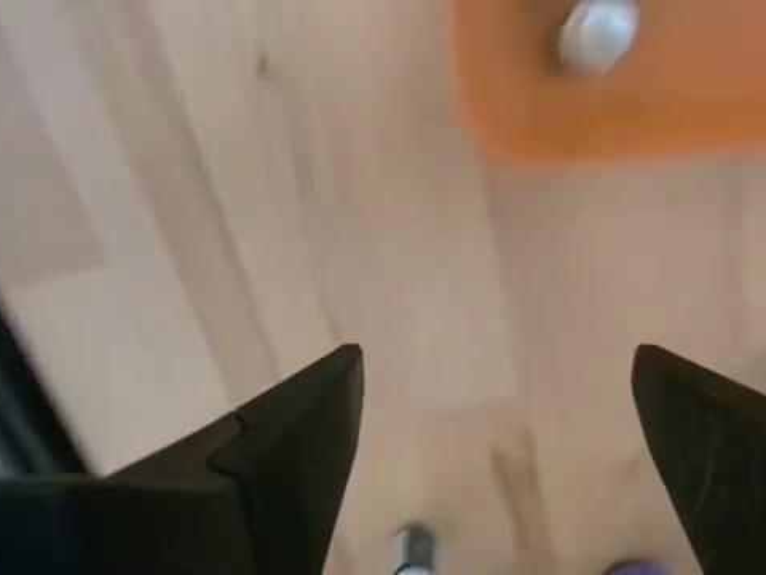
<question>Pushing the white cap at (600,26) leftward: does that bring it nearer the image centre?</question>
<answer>yes</answer>
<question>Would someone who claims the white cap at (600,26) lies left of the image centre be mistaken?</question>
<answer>yes</answer>
